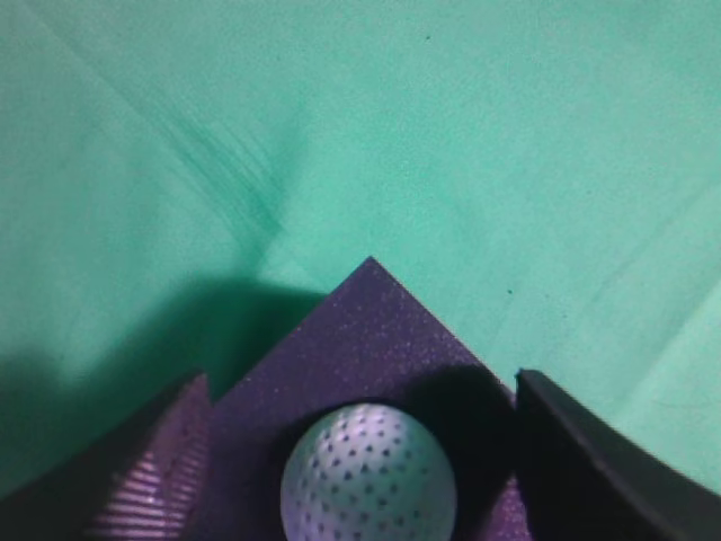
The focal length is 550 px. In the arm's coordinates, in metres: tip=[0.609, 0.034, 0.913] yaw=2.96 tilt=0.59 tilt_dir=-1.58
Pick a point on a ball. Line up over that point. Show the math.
Ball: at (370, 473)
Where the gripper would land: (364, 361)
Offset right in the image ≈ 0.002 m
Offset up in the image ≈ -0.023 m
Image right, in the arm's axes = (cos(yaw), sin(yaw)) = (cos(2.96), sin(2.96)) = (-0.984, 0.181)
Image up, in the arm's axes = (-sin(yaw), cos(yaw)) = (-0.181, -0.984)
Move = offset right * image right + offset up * image up = 0.002 * (-0.984, 0.181) + (-0.023) * (-0.181, -0.984) = (0.002, 0.023) m
Goal = tip + move = (0.609, 0.034) + (0.002, 0.023) = (0.611, 0.057) m
Distance to move = sqrt(0.002^2 + 0.023^2) = 0.023 m
Lined up before the move (within 0.02 m)? 0.023 >= 0.02, so no
